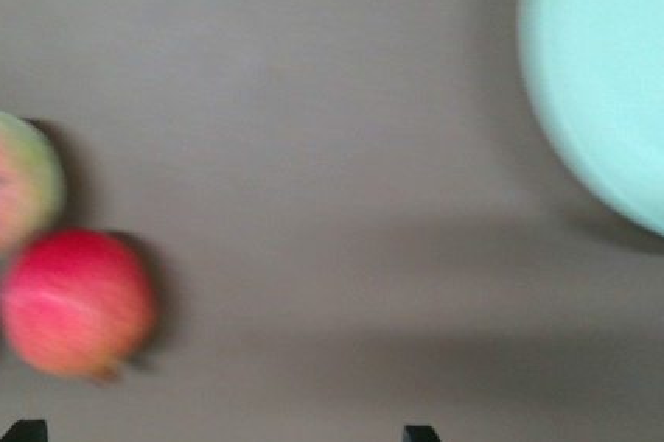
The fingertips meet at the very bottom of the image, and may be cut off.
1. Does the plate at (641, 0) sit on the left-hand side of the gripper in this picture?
no
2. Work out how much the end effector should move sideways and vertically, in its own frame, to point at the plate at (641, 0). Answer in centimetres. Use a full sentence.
To center the plate at (641, 0) on the tool axis, the gripper moves 19.3 centimetres to the right and 14.9 centimetres up.
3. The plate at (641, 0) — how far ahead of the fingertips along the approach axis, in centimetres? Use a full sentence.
Along where the gripper points, the separation between its tips and the plate at (641, 0) is 14.2 centimetres.
